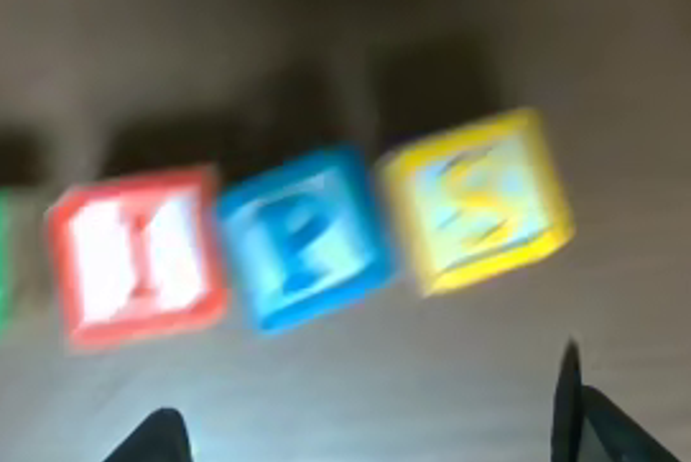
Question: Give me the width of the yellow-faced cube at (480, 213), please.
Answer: 3 cm wide.

